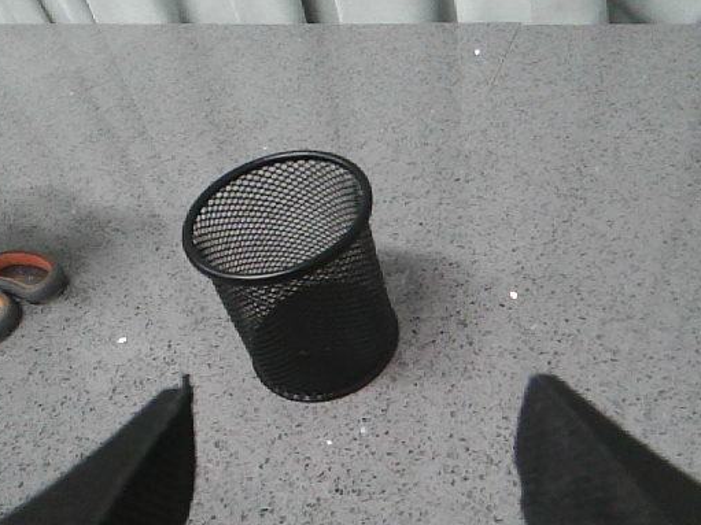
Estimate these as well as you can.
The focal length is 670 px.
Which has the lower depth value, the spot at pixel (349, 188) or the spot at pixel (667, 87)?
the spot at pixel (349, 188)
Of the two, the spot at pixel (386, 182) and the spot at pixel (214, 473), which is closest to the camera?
the spot at pixel (214, 473)
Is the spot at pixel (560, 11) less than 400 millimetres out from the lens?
no
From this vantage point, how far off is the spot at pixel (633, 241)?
376 millimetres
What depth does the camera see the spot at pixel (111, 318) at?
415 millimetres
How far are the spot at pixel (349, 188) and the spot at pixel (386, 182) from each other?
138 millimetres
